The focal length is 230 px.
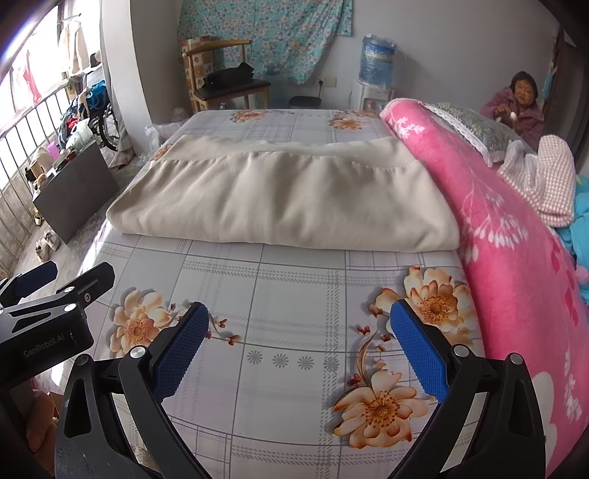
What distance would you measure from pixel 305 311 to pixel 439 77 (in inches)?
84.28

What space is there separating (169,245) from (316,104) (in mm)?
1494

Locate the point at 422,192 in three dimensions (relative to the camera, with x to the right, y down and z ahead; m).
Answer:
(0.182, -0.074, 0.298)

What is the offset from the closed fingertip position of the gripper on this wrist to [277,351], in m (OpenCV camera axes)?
(-0.024, 0.071, 0.074)

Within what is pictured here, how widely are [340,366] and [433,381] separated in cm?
15.5

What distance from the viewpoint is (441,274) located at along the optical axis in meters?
0.237

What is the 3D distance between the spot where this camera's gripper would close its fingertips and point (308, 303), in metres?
0.110

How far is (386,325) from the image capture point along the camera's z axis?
21.6 centimetres

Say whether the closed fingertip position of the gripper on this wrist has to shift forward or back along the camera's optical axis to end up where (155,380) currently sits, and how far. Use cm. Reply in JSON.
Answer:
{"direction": "back", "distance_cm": 8.1}

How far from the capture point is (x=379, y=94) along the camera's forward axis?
1.330 metres

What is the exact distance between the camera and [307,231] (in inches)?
10.04

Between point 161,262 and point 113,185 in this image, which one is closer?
point 161,262

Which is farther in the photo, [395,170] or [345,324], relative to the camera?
[395,170]

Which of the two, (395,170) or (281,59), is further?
(281,59)

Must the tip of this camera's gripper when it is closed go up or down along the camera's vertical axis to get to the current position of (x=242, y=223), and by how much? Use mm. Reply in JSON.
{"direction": "up", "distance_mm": 58}

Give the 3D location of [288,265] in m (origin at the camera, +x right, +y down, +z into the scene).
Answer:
(-0.015, 0.028, 0.265)

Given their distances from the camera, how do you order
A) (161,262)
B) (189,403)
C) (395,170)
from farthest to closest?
1. (395,170)
2. (161,262)
3. (189,403)

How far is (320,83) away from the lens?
150.1 cm

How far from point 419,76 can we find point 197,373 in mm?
2163

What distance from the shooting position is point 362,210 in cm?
27.8

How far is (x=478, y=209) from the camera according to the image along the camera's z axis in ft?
0.948

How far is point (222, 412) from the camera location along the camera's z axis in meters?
0.160

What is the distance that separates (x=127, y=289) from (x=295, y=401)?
0.249 metres

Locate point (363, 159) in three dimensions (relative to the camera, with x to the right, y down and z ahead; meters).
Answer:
(0.105, -0.138, 0.351)

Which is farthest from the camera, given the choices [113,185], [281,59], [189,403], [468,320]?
[281,59]

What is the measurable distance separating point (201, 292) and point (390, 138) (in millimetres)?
408

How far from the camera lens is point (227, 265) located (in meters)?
0.263
